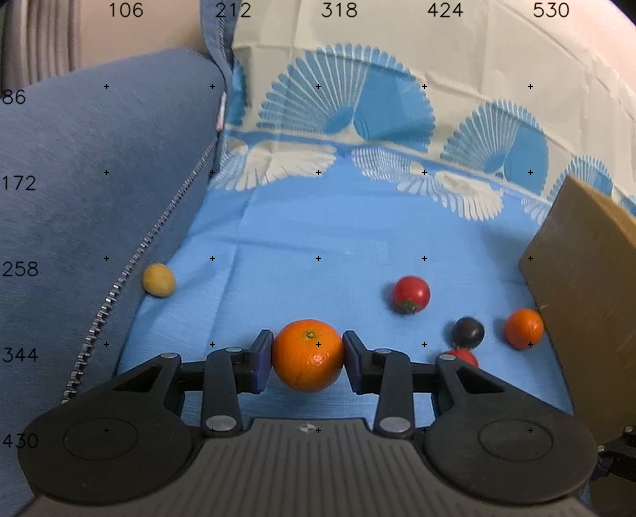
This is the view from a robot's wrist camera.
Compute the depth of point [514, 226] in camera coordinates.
373 millimetres

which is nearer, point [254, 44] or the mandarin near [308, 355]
The mandarin near [308, 355]

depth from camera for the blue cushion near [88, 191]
127 millimetres

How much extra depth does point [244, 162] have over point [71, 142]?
290 millimetres

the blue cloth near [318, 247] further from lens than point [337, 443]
Yes

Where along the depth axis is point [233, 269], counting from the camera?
245 millimetres

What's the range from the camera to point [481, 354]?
215 millimetres

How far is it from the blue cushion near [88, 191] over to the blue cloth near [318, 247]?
199 millimetres

